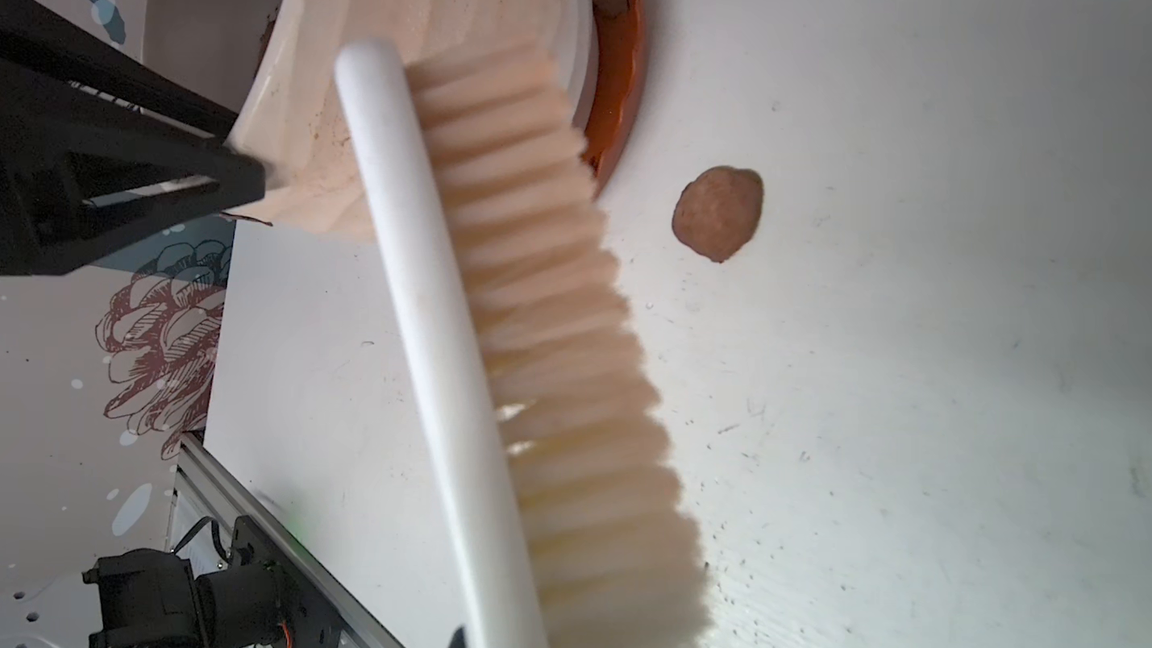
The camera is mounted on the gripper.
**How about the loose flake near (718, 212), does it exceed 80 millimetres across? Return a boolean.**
false

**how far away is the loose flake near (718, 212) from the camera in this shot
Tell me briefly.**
Maybe 251 millimetres.

